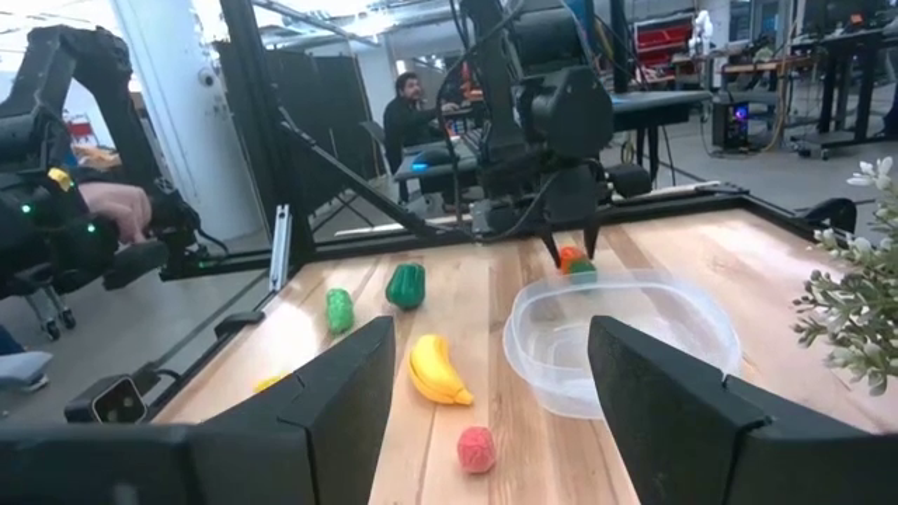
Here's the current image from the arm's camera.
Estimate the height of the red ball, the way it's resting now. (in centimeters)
3

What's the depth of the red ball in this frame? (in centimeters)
30

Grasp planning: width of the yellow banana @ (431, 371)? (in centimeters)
4

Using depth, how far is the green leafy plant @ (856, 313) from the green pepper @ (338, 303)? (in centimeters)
47

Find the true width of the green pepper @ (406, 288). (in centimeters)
4

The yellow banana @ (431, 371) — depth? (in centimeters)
38

